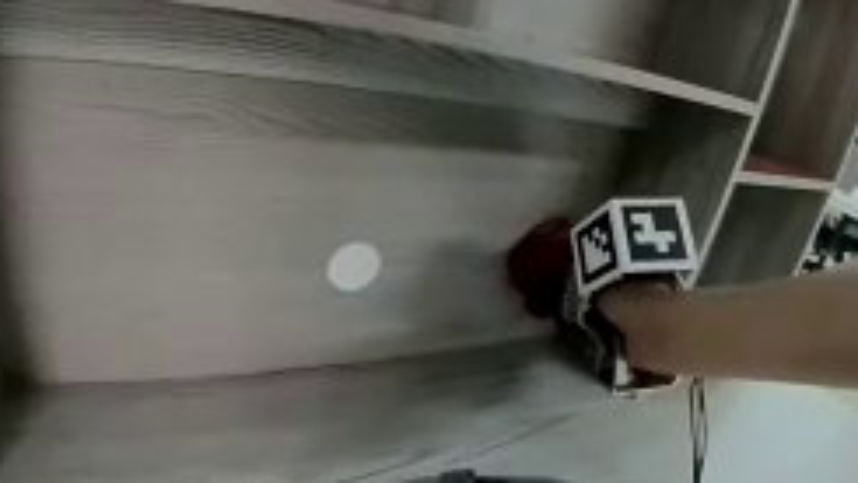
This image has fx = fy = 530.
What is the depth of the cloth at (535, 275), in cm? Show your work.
Physical span ~ 10.5 cm
Opposite edges: (533, 315), (540, 221)
Span in the image = sqrt((540 - 533)**2 + (315 - 221)**2) = 94 px
Depth = focal length * physical span / span in the image = 530 * 10.5 / 94 = 59.2 cm
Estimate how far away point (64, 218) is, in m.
0.336
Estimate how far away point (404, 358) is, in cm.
54.6
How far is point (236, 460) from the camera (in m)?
0.375
